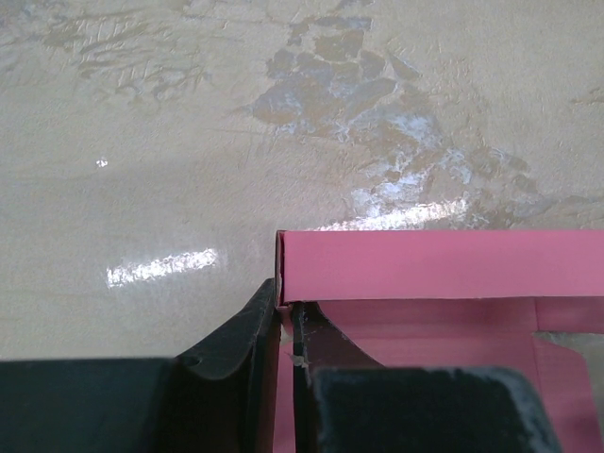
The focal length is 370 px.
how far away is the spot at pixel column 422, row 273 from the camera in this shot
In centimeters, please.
It's roughly 11.0 cm from the lens.

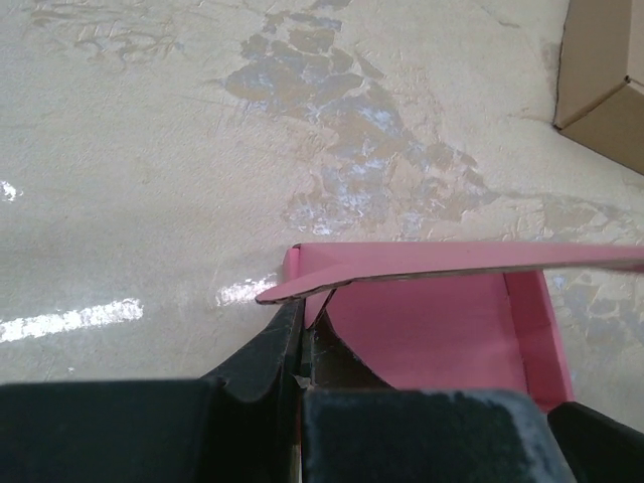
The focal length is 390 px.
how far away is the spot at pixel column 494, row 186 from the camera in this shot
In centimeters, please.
It's roughly 24.1 cm from the lens.

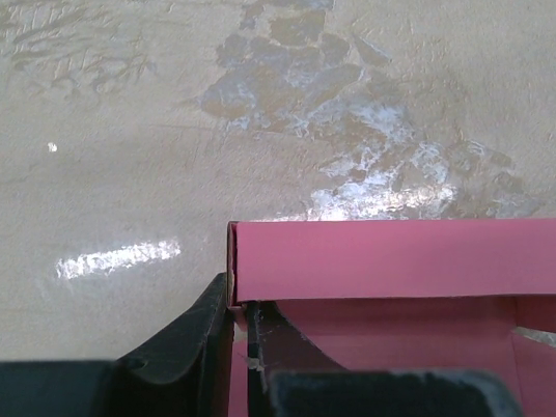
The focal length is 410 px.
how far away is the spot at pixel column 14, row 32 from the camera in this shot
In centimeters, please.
It's roughly 20.8 cm from the lens.

